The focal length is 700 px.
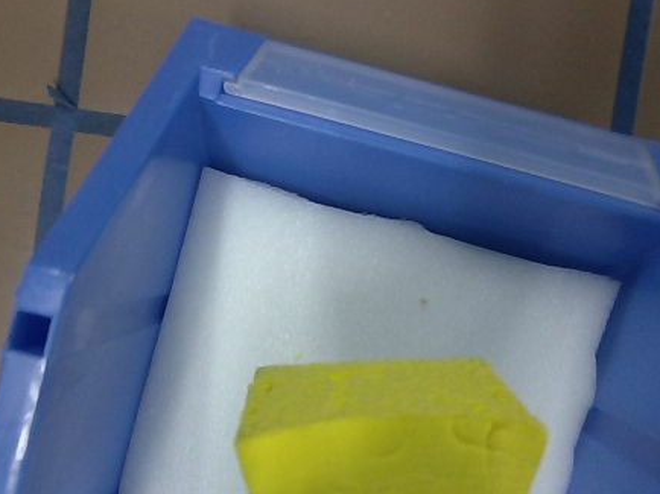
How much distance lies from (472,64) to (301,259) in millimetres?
115

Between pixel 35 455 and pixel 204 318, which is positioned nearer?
pixel 35 455

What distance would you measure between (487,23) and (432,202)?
96 millimetres

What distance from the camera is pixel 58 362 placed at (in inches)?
6.97

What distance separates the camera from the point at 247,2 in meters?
0.304

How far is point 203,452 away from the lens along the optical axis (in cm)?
26.8

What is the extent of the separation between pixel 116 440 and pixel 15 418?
3.38 inches

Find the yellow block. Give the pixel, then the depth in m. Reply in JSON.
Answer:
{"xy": [388, 465], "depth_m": 0.131}

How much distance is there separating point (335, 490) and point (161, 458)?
156 mm

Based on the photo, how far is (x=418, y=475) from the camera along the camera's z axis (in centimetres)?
13.1

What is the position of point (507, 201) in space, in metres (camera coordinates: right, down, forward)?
(0.063, -0.016, 0.250)

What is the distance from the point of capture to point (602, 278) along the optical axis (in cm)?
27.6

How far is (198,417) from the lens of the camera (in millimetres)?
268

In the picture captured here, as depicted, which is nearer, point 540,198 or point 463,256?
point 540,198

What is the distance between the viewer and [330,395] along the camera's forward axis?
0.143 m

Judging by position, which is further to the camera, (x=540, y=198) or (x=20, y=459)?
(x=540, y=198)

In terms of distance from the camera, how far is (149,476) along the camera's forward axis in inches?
10.55

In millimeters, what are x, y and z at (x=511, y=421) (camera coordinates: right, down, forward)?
(34, 33, 131)
